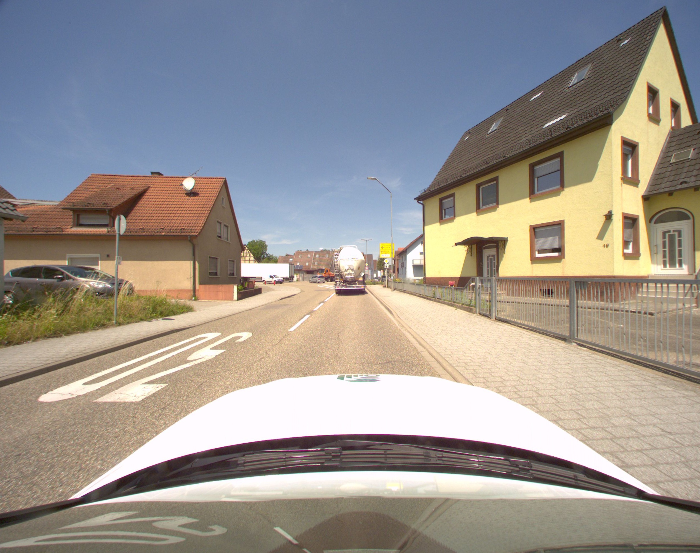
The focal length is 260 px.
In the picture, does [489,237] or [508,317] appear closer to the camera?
[508,317]

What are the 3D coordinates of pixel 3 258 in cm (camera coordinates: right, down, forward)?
(-882, -40, 657)

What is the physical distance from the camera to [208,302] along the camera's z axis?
15385 mm

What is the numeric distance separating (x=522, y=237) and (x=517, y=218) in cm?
96

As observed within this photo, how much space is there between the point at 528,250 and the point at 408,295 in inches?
281

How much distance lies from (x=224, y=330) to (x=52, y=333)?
3.66 metres

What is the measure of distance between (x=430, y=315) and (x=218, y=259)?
655 inches

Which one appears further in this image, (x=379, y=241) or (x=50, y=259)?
(x=379, y=241)

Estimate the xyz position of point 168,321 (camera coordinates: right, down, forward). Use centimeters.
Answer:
(-628, 156, 882)

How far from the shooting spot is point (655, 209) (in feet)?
34.2

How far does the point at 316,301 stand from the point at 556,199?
42.5ft

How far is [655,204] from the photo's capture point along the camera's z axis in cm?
1043

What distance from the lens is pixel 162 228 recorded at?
16.1 m

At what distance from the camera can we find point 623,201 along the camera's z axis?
9793 mm

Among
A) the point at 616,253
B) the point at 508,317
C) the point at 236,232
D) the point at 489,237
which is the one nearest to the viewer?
the point at 508,317

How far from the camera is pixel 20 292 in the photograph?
7.10 meters

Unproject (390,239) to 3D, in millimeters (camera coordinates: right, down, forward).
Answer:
(2993, -2927, 21704)

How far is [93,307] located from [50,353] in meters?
3.41

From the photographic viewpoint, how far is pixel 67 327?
22.1 feet

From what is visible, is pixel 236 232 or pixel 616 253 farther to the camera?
pixel 236 232

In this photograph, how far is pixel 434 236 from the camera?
58.3ft

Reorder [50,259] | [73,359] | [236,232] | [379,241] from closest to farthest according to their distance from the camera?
[73,359] < [50,259] < [236,232] < [379,241]

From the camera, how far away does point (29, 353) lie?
5.07 metres
